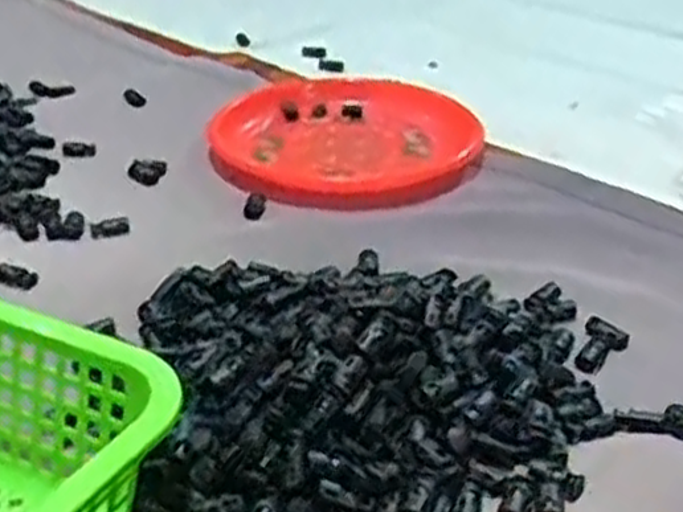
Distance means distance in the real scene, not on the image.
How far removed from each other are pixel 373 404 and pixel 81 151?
47.1 cm

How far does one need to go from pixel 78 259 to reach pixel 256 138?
231 mm

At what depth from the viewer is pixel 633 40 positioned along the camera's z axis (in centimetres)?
121.0

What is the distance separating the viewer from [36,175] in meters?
0.791

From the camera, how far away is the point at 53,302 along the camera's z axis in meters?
0.646

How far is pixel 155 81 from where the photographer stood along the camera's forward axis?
1.029m

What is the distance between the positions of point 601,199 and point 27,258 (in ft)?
1.433

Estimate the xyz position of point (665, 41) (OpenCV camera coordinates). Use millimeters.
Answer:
(394, -261, 1166)

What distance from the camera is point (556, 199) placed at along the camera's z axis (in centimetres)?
75.2

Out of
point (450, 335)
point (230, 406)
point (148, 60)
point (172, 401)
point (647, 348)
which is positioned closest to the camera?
point (172, 401)

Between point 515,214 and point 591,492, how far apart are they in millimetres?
308

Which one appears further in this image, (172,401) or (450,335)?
(450,335)

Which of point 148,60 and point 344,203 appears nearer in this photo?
point 344,203

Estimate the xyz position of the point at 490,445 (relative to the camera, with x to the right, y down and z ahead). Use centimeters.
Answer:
(7.4, 9.4, 48.1)

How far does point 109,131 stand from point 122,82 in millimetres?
147

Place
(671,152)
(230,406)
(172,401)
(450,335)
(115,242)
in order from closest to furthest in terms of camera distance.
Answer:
1. (172,401)
2. (230,406)
3. (450,335)
4. (115,242)
5. (671,152)

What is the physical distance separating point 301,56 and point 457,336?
669 millimetres

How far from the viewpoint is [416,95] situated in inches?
36.54

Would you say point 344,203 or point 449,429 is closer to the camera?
point 449,429

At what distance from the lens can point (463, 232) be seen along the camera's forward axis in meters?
0.707

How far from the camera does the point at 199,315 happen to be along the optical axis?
1.940ft

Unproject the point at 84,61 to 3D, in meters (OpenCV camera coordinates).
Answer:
(-0.293, -0.222, 1.111)

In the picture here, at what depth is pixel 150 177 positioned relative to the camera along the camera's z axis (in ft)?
2.609
